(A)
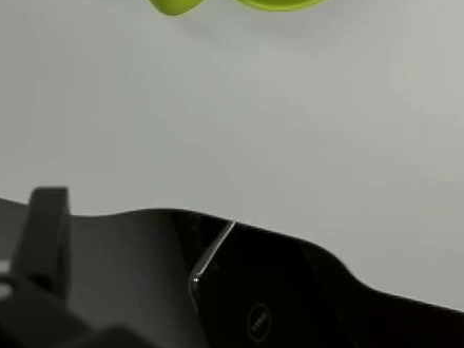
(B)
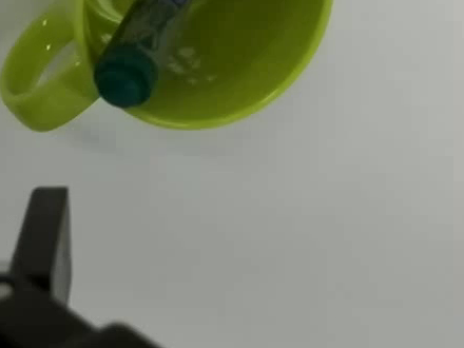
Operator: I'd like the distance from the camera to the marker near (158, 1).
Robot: 9.8 inches.
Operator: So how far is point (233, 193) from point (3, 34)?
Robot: 5.8 inches.
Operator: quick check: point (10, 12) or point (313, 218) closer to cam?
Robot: Point (10, 12).
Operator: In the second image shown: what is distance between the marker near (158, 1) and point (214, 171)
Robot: 6.1 inches.
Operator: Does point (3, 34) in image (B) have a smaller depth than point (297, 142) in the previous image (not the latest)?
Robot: Yes.
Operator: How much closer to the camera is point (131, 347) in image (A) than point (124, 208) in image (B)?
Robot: 11.5 inches.
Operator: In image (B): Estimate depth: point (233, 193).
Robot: 16.0 inches.
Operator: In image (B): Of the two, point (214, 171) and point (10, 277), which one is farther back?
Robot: Point (214, 171).
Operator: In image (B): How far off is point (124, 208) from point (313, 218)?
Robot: 4.2 inches.
